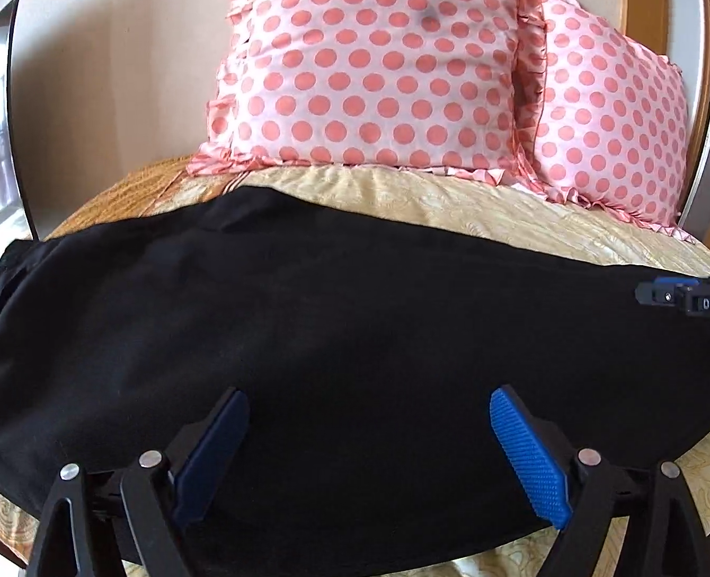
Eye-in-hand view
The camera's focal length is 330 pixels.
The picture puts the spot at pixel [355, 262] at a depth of 217 mm.
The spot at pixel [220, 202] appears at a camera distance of 248 mm.
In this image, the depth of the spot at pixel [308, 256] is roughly 218 mm.
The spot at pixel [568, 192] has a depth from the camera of 403 mm.
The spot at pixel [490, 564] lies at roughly 78 mm from the camera.
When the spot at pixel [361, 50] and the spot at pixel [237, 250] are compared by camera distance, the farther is the spot at pixel [361, 50].
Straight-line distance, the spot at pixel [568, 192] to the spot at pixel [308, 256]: 419 mm.
